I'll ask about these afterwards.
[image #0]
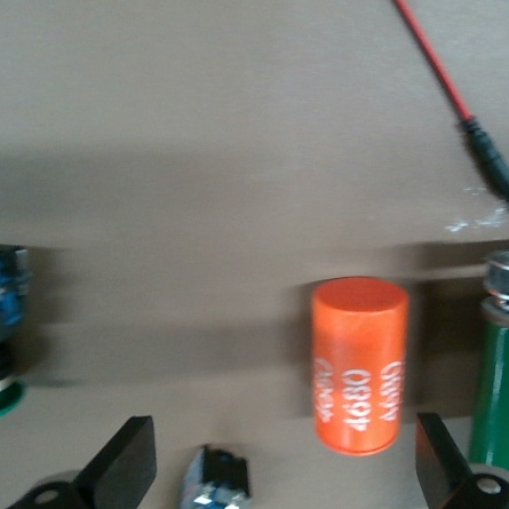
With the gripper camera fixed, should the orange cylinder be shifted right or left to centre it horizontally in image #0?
left
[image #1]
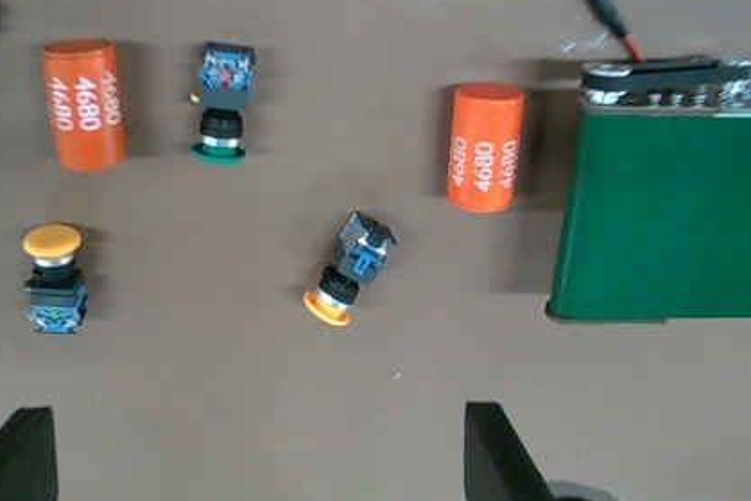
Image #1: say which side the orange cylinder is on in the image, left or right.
left
